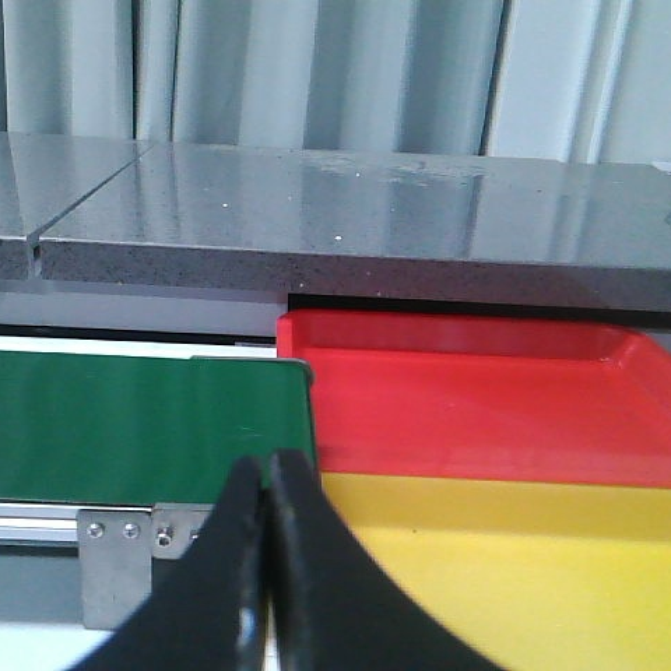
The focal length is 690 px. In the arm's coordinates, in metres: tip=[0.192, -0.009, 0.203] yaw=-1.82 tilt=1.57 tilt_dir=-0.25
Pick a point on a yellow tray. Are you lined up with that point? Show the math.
Yellow tray: at (552, 576)
Going straight down, the gripper lands: below the image
Offset right in the image ≈ 0.156 m
Offset up in the image ≈ 0.201 m
Image right, in the arm's axes = (cos(yaw), sin(yaw)) = (cos(-1.82), sin(-1.82)) = (-0.247, -0.969)
Image up, in the arm's axes = (-sin(yaw), cos(yaw)) = (0.969, -0.247)
Move = offset right × image right + offset up × image up = 0.156 × (-0.247, -0.969) + 0.201 × (0.969, -0.247) = (0.156, -0.201) m
Goal = tip + move = (0.192, -0.009) + (0.156, -0.201) = (0.348, -0.210) m
Distance to move = √(0.156² + (-0.201)²) = 0.254 m
Lined up (within 0.02 m)? 0.254 ≥ 0.02, so no
